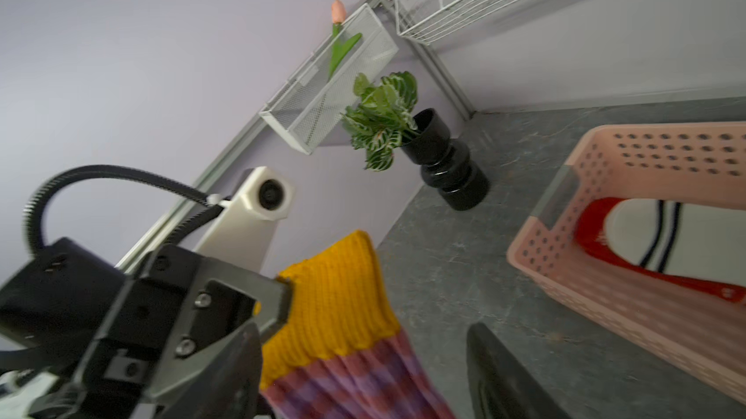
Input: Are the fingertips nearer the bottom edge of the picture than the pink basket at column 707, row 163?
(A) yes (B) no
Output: A
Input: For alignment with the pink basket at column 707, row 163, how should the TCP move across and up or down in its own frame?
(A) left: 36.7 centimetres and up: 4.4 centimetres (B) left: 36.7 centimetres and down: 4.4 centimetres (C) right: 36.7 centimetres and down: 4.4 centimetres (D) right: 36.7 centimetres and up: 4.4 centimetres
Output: C
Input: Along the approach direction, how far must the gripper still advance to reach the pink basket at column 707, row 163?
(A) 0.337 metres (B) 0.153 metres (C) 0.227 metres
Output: C
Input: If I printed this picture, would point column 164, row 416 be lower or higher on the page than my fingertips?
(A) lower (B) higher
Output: A
